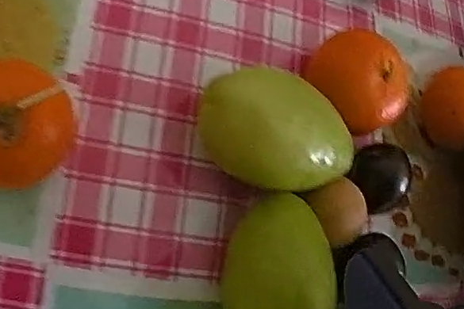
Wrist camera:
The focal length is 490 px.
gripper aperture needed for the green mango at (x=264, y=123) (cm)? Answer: 3.8 cm or so.
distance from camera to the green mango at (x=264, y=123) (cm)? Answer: It's 14.5 cm away.
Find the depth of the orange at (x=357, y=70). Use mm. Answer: Roughly 162 mm.
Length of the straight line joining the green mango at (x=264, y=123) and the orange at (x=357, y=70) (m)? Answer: About 0.045 m apart.
